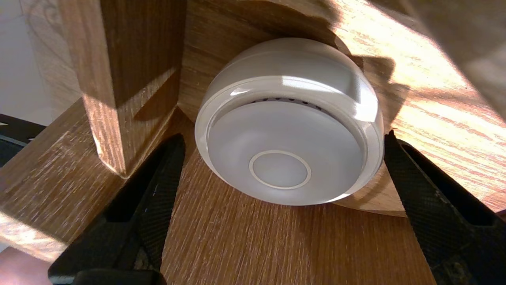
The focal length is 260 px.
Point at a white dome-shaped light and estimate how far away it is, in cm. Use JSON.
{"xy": [289, 125], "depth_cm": 9.3}
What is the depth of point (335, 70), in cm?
9.3
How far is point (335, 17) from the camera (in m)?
0.117
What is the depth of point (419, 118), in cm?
14.3
